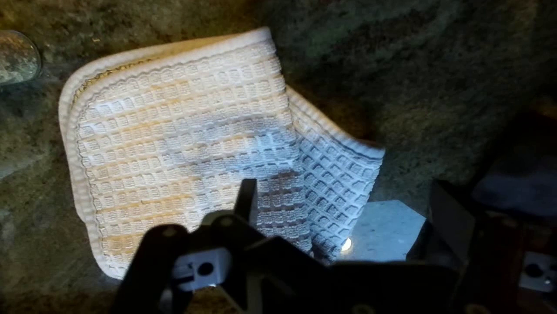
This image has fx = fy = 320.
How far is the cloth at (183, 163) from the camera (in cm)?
28.5
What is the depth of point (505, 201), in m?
0.278
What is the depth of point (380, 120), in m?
0.279
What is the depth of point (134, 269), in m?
0.091
